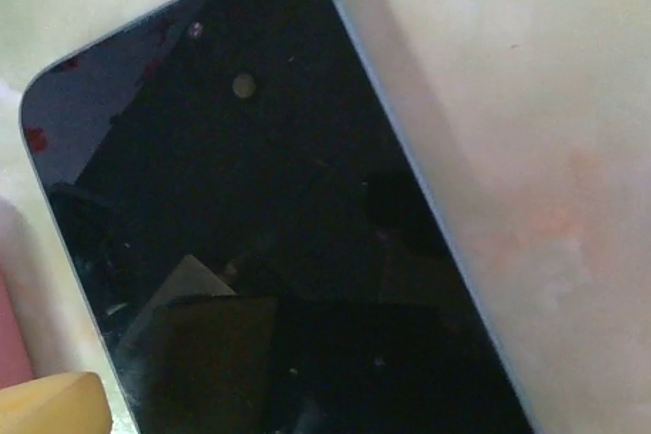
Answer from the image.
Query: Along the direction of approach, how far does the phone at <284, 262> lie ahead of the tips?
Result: 0.020 metres
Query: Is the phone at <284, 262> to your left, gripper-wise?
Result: yes
